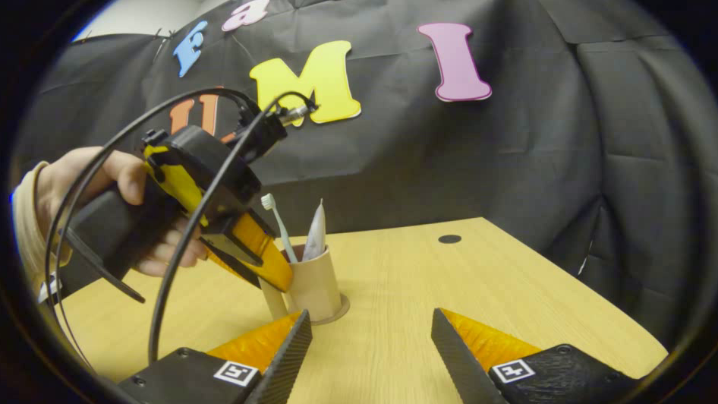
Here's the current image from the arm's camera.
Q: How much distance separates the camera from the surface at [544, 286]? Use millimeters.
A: 255 mm
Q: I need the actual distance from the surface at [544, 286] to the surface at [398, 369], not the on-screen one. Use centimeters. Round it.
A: 25 cm
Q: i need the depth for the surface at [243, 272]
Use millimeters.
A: 230 mm
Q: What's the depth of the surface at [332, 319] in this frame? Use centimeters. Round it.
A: 29 cm
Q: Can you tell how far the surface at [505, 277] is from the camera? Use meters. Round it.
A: 0.31 m
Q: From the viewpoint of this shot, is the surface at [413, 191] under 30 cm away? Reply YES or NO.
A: NO
